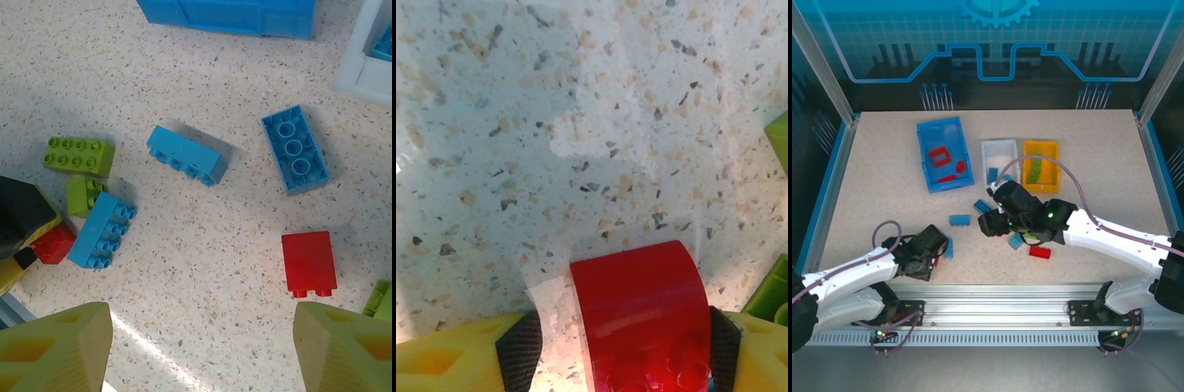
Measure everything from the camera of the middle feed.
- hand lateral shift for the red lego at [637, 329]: right 0.4 cm
